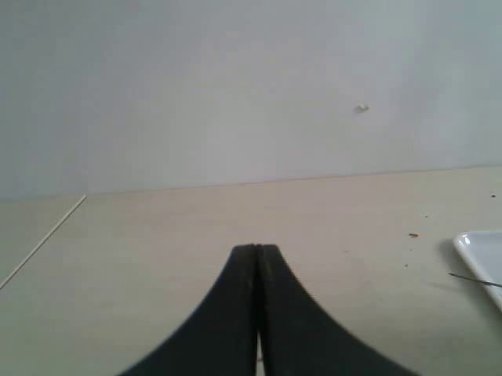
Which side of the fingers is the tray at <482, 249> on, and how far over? The TCP must translate sideways to align with the tray at <482, 249>, by 27.7 cm to the right.
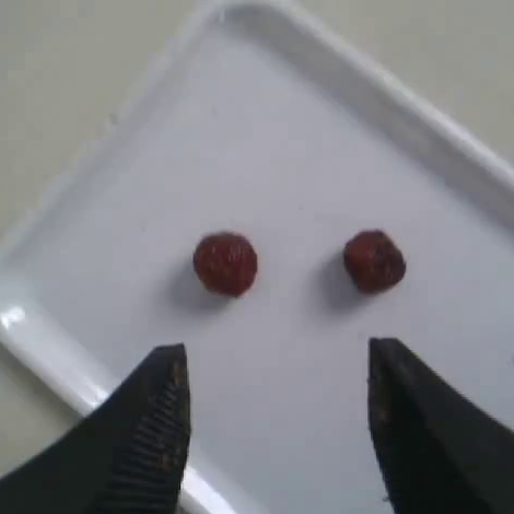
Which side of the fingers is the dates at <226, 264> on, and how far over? The TCP must translate sideways to align with the dates at <226, 264>, by 1.8 cm to the left.
